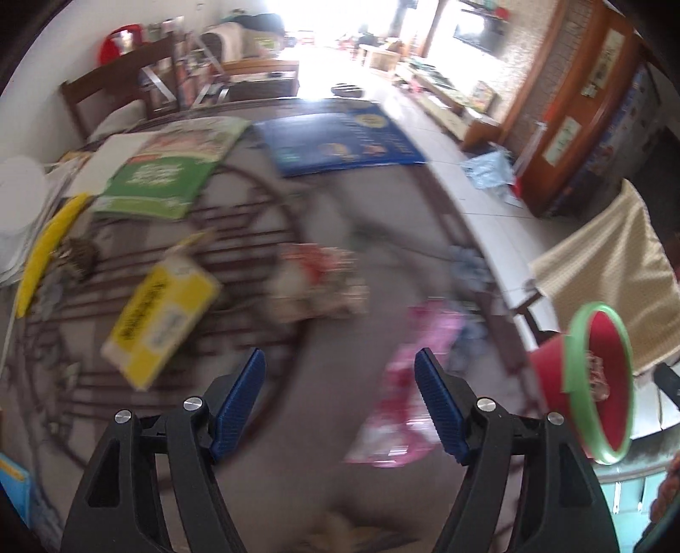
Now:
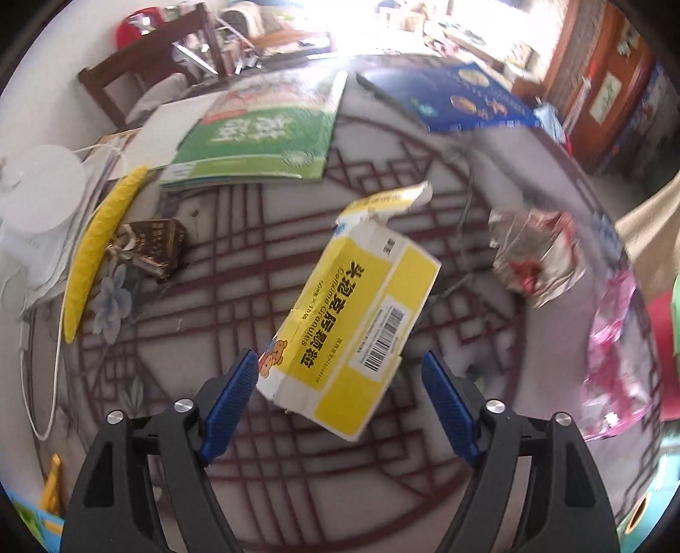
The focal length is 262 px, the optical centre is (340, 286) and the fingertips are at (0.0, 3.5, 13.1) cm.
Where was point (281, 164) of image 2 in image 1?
[160, 207]
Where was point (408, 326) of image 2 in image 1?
[183, 325]
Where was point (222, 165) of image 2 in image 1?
[128, 203]
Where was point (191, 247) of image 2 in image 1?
[100, 261]
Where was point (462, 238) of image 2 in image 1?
[264, 268]
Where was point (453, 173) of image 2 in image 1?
[283, 215]
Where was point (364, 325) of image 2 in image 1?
[158, 321]
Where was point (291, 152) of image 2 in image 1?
[169, 197]
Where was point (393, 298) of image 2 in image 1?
[179, 307]
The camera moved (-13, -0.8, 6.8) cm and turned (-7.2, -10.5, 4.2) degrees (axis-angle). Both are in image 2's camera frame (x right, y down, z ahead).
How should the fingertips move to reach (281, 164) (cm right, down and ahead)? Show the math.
In image 1: (160, 207)
Lens distortion: too large to triangulate
Depth by eye ≈ 21.7 cm
Right of the camera ≈ -5.4 cm
Down from the camera ≈ -11.2 cm
Offset = (right, down, depth) − fingertips = (-5.4, -11.2, 21.7) − (0.0, 3.5, 13.1) = (-5.4, -14.7, 8.6) cm
Between the fingers? no
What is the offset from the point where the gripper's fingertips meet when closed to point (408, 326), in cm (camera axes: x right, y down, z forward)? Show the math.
In image 1: (183, 325)
Lens distortion: too large to triangulate
Depth by eye ≈ 14.1 cm
Right of the camera = (x − centre x) × depth / focal length = (408 − 340) × 14.1 / 262 = 3.7 cm
Down from the camera = (y − centre y) × depth / focal length = (326 − 286) × 14.1 / 262 = 2.2 cm
Offset = (right, down, depth) − fingertips = (3.7, 2.2, 14.1) − (0.0, 3.5, 13.1) = (3.7, -1.3, 1.0) cm
Between the fingers? maybe
